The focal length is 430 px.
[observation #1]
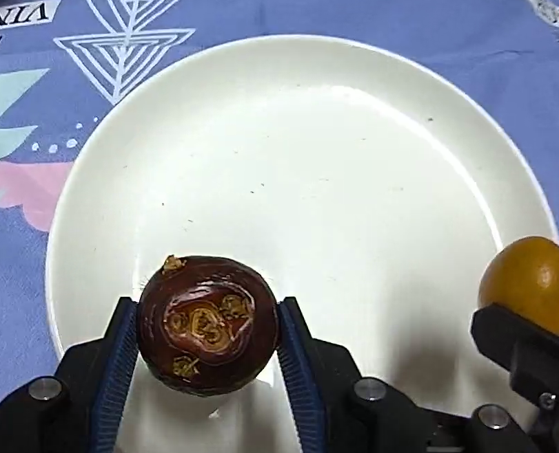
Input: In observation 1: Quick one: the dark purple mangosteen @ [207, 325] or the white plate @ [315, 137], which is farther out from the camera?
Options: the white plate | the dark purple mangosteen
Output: the white plate
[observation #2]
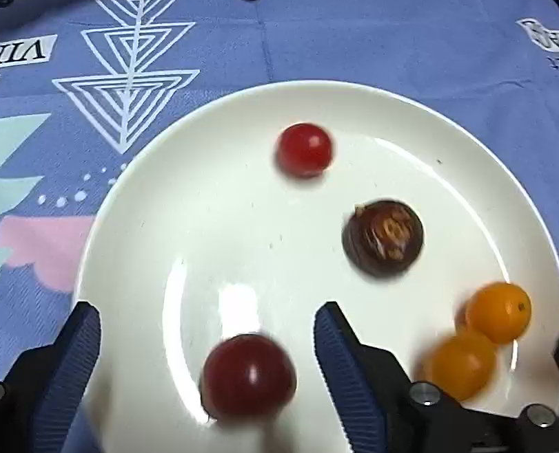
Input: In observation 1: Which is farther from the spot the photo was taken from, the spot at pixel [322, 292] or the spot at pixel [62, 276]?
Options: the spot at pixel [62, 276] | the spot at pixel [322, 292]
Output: the spot at pixel [322, 292]
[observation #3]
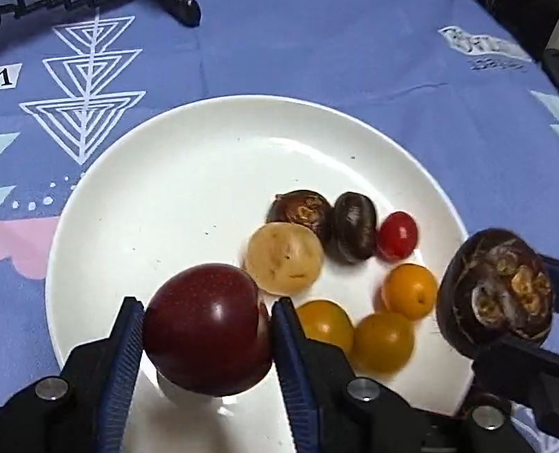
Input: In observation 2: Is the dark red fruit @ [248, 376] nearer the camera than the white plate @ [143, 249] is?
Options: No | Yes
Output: Yes
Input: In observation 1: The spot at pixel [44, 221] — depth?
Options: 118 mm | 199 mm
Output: 199 mm
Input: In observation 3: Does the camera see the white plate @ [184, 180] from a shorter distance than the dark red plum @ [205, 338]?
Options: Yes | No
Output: No
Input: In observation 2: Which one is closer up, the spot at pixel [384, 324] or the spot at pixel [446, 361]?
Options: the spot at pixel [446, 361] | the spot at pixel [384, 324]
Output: the spot at pixel [446, 361]
